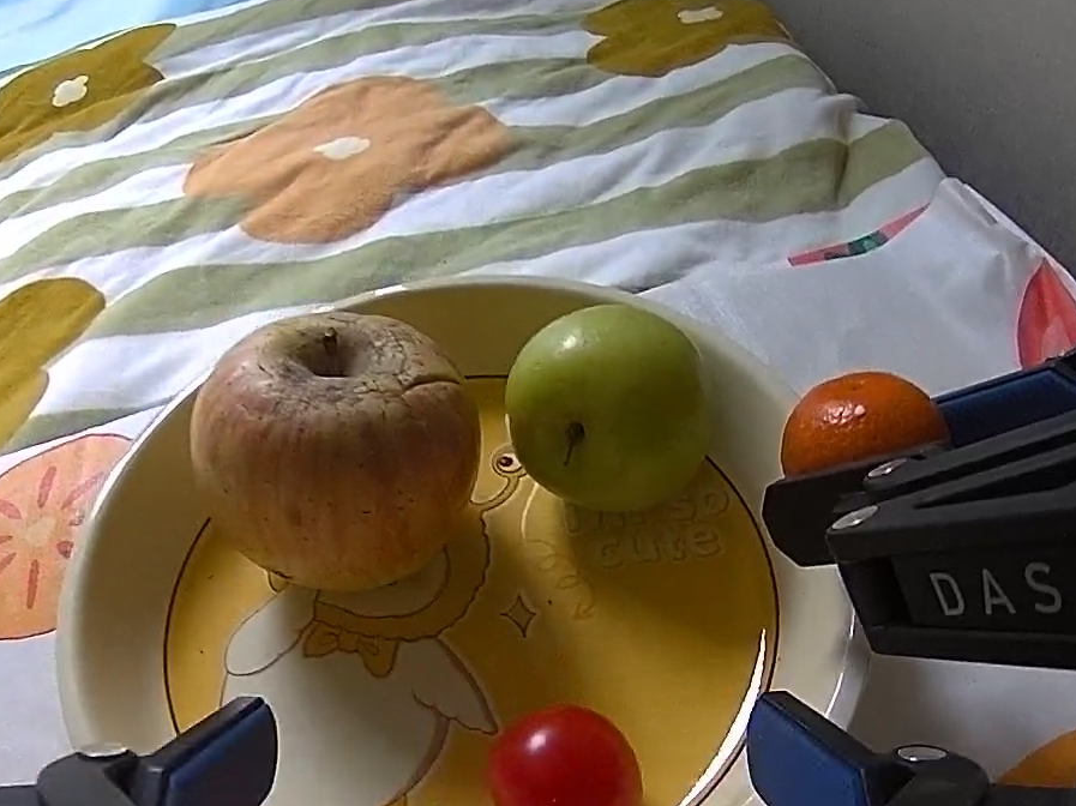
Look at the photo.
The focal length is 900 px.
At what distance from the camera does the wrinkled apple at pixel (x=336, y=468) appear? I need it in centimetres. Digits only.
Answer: 19.2
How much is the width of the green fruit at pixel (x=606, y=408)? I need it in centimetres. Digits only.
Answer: 5.1
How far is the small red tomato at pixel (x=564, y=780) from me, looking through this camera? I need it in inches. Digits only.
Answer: 6.9
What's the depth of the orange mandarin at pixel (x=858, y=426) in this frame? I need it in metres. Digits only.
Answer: 0.173
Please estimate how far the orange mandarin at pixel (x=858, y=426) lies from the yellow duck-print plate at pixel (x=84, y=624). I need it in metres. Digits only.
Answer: 0.187
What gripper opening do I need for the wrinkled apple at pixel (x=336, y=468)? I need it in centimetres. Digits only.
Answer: 7.0
